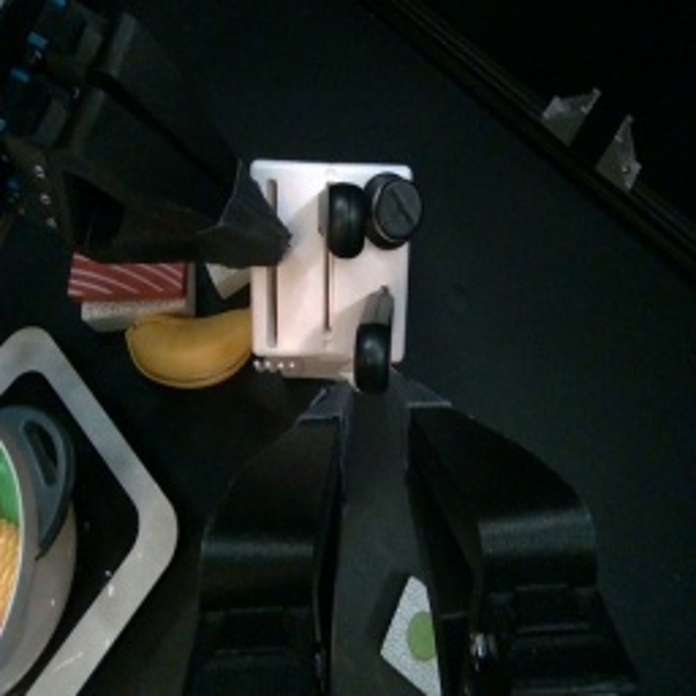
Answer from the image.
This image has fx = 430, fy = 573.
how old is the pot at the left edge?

Can't tell the pot's age from a photo.

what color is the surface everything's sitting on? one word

Black

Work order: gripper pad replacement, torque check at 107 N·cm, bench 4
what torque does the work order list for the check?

107 N·cm

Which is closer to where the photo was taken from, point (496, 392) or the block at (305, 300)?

the block at (305, 300)

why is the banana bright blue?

It isn't blue, the banana is yellow.

